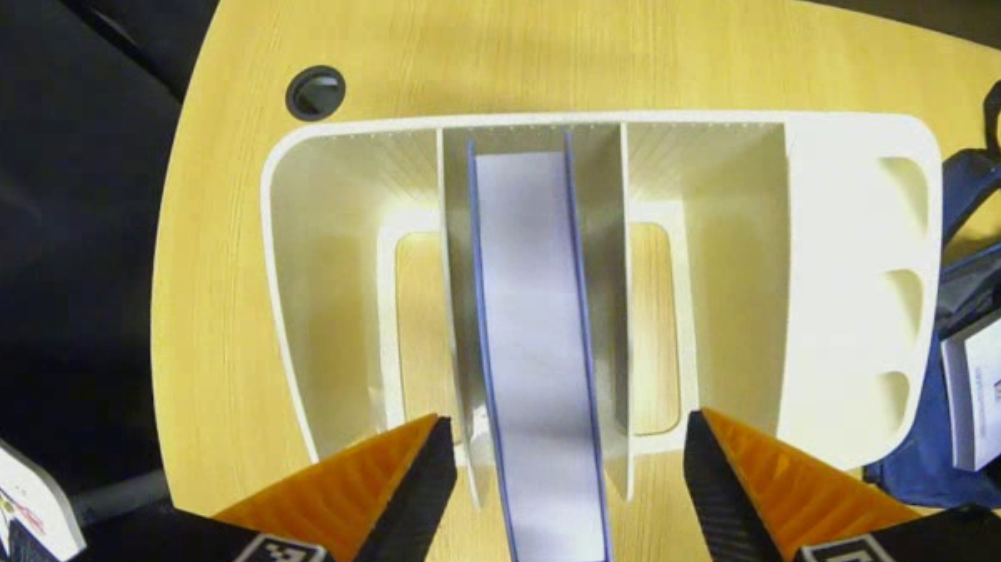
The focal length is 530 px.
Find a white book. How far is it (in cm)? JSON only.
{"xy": [528, 244], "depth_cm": 15.8}
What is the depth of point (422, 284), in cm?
36.7
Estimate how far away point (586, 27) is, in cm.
43.1
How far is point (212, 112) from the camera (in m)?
0.377
